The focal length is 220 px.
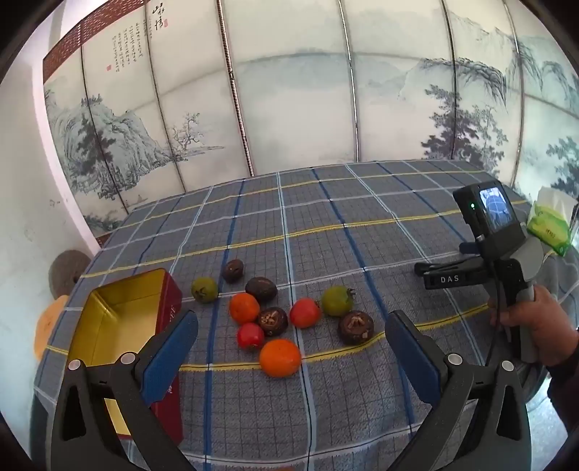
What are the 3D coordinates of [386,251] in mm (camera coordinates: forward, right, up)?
(318, 147, -10)

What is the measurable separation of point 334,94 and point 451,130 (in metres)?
0.58

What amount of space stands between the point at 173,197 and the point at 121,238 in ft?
0.76

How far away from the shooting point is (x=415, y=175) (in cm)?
53.6

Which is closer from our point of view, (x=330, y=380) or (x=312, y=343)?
(x=330, y=380)

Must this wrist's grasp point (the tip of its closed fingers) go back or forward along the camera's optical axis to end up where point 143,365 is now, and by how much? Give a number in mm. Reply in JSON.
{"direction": "back", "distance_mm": 71}

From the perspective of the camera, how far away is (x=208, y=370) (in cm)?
20.8

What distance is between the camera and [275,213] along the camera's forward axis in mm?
454

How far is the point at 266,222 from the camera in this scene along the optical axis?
432mm

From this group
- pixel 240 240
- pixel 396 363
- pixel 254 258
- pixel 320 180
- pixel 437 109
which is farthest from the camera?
pixel 437 109

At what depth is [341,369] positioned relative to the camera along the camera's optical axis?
0.20 meters

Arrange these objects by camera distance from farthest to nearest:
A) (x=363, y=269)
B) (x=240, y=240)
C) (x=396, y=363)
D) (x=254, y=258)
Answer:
(x=240, y=240), (x=254, y=258), (x=363, y=269), (x=396, y=363)

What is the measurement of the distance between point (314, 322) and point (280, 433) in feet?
0.41

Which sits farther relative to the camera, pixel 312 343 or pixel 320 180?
pixel 320 180

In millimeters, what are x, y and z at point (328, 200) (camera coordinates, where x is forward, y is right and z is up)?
(469, 83, 96)

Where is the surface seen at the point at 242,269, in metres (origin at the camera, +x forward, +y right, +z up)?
(0.310, -0.068, -0.034)

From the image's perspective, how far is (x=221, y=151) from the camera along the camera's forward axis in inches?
37.42

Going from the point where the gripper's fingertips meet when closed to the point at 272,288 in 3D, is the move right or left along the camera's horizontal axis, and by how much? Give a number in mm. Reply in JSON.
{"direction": "left", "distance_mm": 21}

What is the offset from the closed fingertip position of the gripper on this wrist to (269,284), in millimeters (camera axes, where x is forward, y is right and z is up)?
(142, -25, -14)

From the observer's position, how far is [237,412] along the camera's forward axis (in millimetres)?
169

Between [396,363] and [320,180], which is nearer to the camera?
[396,363]

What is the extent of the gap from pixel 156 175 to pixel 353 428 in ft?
4.61

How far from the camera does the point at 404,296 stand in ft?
0.81

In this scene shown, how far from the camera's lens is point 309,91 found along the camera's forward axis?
2.485 feet

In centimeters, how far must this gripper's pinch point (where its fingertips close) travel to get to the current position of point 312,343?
12.0

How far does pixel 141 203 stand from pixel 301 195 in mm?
1211

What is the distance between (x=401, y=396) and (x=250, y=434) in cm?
14.4
